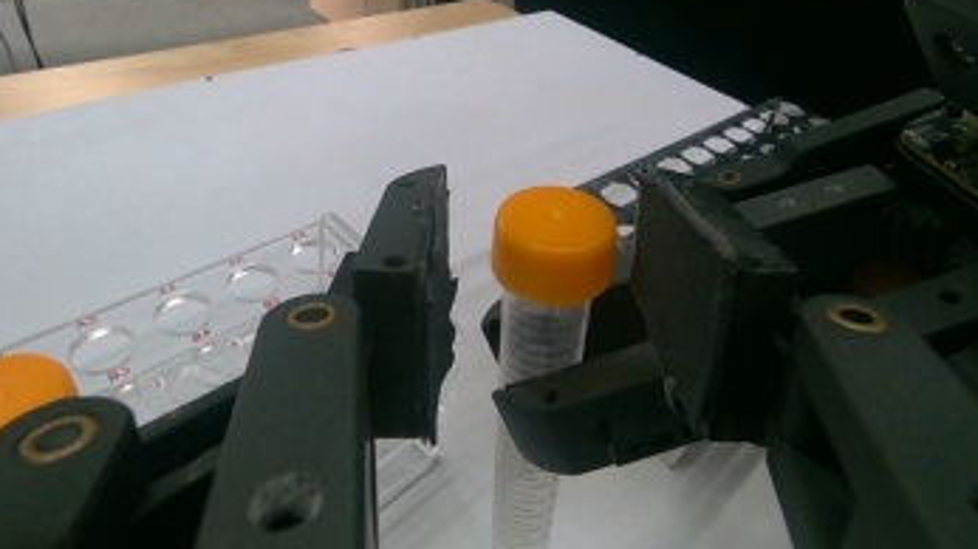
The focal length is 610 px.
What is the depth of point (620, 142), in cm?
47.6
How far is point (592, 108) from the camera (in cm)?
51.3
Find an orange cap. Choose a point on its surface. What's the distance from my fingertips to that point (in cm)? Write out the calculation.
Where the fingertips would meet: at (536, 244), depth: about 11.2 cm
Orange cap: at (552, 227), depth: about 10.0 cm
Ahead = object depth - fingertip depth = 10.0 - 11.2 = -1.2 cm
Right of the fingertips: about 0.2 cm
Down from the fingertips: about -0.3 cm
Straight-line distance = sqrt(ahead^2 + right^2 + down^2) = sqrt((-1.2)^2 + 0.2^2 + (-0.3)^2) = 1.3 cm
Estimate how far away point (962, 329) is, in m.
0.100
